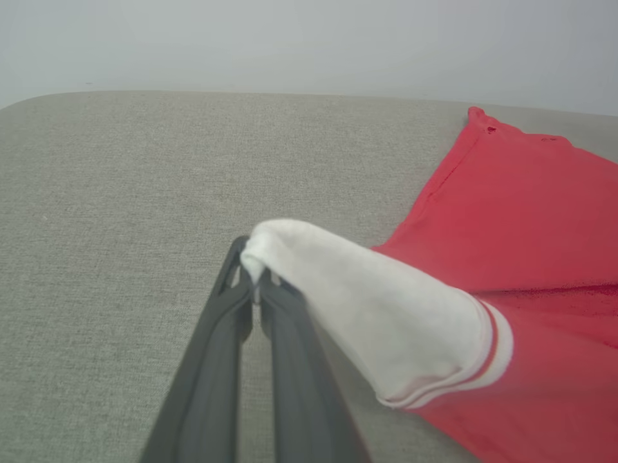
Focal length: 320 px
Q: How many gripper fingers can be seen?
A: Two fingers
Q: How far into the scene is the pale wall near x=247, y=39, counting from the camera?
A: 0.523 metres.
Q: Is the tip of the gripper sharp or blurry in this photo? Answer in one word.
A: Blurry
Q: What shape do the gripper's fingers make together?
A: They form an upside-down V, narrowing towards the tip.
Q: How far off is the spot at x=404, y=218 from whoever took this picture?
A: 0.257 metres.
